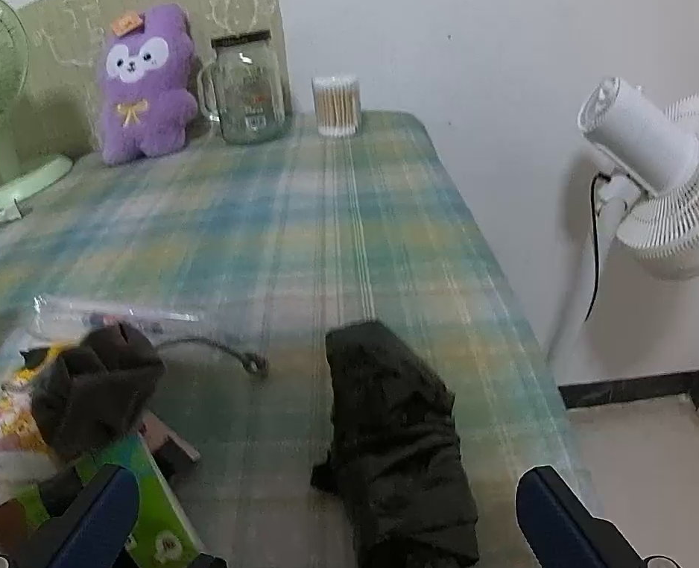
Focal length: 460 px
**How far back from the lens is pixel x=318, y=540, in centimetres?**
It's about 14.6 cm away.

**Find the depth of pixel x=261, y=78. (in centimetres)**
Maybe 50.3 cm.

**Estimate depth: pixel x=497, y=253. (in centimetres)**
It's about 77.3 cm away.

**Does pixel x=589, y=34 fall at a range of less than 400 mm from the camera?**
no

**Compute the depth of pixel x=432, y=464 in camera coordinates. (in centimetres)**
Around 14.6 cm.

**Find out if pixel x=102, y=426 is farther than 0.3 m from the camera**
no

